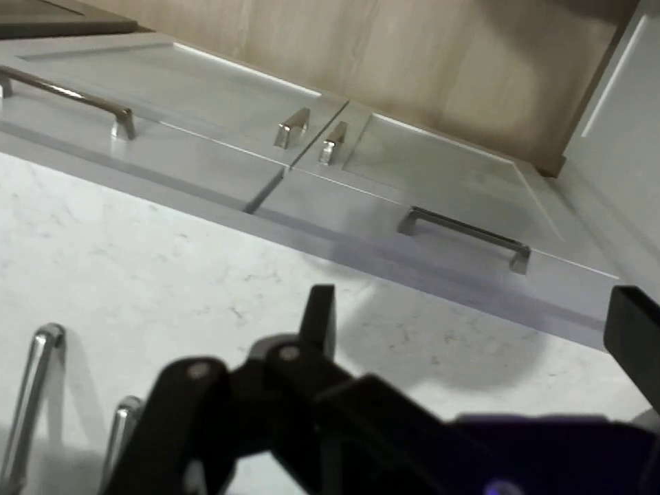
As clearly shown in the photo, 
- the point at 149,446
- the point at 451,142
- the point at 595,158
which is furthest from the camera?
the point at 451,142

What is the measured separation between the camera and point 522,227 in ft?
2.27

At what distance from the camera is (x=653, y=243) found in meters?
0.65

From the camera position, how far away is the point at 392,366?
1.401 ft

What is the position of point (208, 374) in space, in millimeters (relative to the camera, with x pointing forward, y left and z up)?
(108, 25, -27)

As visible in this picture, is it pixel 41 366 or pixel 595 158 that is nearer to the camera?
pixel 41 366

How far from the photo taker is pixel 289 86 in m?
1.12

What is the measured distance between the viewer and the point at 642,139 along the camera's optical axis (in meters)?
0.80

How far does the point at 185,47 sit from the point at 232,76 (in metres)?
0.19

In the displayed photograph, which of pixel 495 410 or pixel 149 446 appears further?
pixel 495 410

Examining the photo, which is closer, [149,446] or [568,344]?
[149,446]

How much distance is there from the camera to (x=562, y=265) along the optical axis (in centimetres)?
58.7

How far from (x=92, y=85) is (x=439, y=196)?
48.2 cm

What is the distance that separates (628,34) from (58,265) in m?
1.16

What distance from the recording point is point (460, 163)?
3.072ft

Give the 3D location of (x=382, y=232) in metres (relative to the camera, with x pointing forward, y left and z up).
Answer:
(0.530, -0.056, 0.016)

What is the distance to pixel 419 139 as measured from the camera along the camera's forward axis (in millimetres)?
1009

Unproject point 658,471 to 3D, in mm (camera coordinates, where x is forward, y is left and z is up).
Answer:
(68, -47, -32)

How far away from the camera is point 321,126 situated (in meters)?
0.88

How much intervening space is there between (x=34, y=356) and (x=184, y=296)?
14.5 cm

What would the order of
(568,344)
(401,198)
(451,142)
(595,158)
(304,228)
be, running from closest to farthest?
(568,344), (304,228), (401,198), (595,158), (451,142)

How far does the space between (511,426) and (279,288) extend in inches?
13.10

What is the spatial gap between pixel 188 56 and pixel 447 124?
62.4 cm
